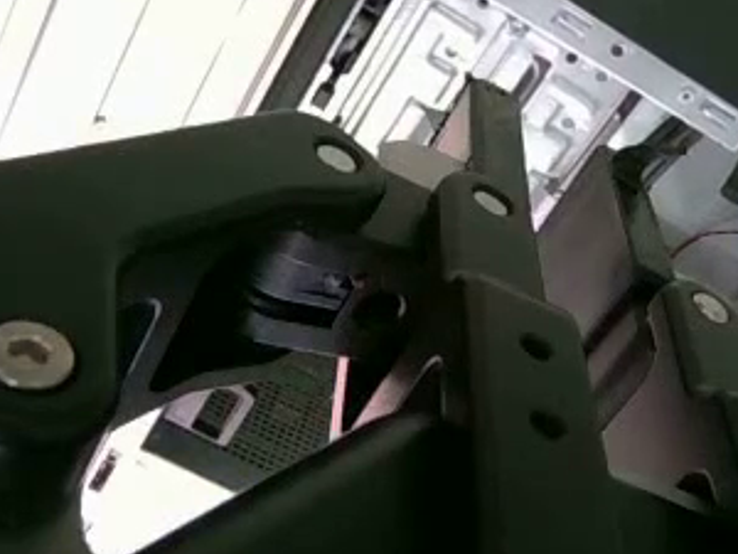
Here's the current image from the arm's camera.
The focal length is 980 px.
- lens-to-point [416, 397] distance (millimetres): 98
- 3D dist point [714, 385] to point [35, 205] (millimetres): 72
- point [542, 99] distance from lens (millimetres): 294
